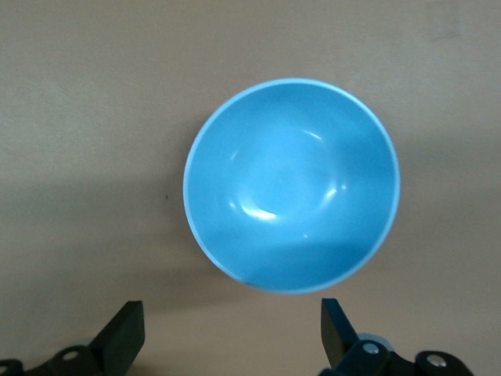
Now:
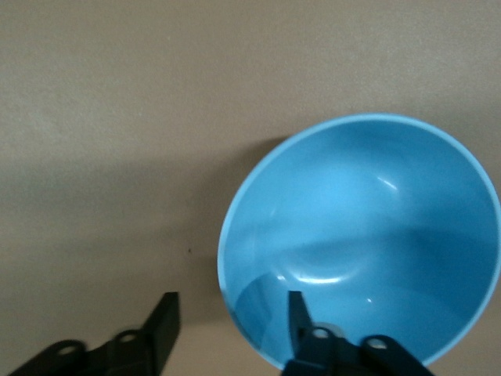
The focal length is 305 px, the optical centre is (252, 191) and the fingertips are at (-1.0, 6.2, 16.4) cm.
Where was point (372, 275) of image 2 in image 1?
[307, 211]
